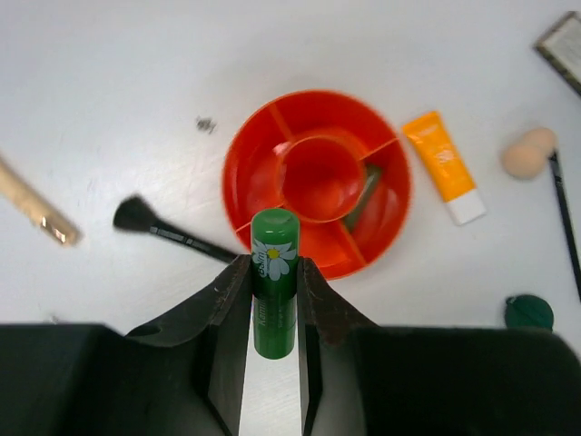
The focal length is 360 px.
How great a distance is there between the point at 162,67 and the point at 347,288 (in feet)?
0.977

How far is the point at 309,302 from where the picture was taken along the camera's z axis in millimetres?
95

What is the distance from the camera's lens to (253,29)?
37.1 centimetres

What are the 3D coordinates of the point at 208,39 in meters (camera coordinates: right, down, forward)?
(-0.083, -0.193, 0.370)

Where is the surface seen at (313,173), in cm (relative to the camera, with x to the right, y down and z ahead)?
(2.3, -4.3, 30.8)

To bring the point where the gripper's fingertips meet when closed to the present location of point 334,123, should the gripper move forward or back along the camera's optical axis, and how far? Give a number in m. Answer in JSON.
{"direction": "forward", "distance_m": 0.179}

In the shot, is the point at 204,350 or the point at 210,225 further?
the point at 210,225

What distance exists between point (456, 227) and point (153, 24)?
381 mm

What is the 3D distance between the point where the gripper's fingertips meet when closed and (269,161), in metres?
0.196

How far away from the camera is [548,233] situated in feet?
1.205

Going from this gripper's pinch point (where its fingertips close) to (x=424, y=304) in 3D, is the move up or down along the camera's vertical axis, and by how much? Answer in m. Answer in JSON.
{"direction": "down", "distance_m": 0.066}

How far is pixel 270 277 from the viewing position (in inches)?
5.19

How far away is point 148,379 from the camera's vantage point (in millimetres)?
50

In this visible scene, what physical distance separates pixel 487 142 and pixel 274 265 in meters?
0.339

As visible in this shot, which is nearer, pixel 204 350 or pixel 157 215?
pixel 204 350

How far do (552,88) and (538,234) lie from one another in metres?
0.157

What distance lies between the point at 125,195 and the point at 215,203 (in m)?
0.092

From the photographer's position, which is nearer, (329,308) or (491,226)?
(329,308)

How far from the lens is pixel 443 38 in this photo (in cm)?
37.4

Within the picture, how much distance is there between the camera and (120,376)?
0.140 feet

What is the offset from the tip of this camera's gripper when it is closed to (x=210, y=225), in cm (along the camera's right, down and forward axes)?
(-7.3, -1.5, 21.2)

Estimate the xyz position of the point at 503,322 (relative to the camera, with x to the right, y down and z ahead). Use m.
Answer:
(0.223, 0.103, 0.362)

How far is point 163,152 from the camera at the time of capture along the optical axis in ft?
1.193

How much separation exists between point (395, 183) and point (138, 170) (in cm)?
25.3

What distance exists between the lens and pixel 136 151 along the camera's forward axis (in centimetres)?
36.3
